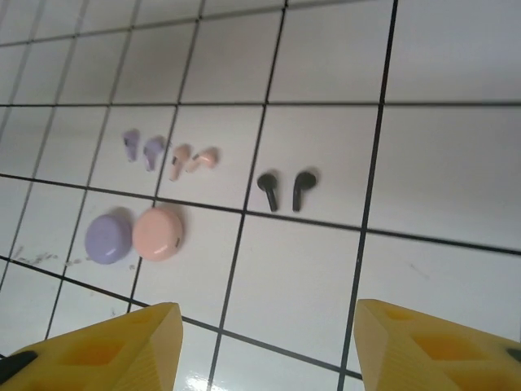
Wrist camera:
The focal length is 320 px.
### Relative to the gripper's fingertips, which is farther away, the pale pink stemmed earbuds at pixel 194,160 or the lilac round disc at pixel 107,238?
lilac round disc

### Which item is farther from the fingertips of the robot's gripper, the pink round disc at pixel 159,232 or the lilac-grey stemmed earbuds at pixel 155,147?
lilac-grey stemmed earbuds

